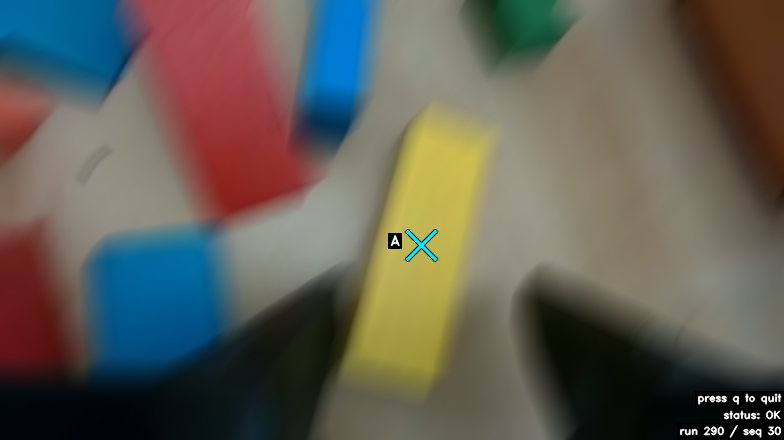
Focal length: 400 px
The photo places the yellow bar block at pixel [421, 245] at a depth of four inches.
